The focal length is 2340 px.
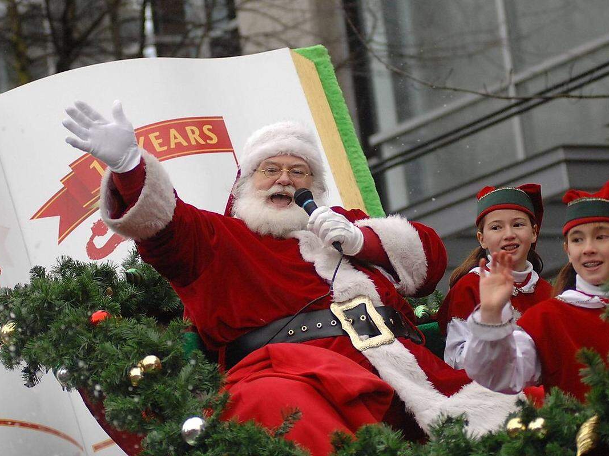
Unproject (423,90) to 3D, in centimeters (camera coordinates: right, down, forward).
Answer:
(96, -111, 1887)

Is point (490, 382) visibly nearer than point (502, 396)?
Yes

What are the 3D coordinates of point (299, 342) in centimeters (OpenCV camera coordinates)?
(-1, 36, 745)

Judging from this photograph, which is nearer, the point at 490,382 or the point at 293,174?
the point at 490,382

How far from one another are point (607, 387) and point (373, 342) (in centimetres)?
214

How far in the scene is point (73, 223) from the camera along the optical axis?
379 inches

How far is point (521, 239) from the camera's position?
312 inches

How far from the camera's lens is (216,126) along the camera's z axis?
34.2ft

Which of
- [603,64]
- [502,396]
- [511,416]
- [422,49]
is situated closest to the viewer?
[511,416]

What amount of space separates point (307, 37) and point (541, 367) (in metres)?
14.2

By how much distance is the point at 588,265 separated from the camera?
652cm

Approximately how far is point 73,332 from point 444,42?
39.7 feet

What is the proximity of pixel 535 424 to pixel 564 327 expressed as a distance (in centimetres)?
95

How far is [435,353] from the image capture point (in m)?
8.53

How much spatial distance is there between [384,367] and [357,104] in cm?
1297

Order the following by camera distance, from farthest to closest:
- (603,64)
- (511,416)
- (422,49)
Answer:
(422,49) → (603,64) → (511,416)

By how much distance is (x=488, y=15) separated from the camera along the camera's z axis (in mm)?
17977

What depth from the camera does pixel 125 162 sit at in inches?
282

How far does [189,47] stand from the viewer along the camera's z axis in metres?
21.2

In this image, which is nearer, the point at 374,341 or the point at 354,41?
the point at 374,341

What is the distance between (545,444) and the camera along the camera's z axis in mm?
5417

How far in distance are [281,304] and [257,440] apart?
5.88 feet

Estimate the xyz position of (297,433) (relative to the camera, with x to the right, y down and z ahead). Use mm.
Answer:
(-20, 557, 6348)
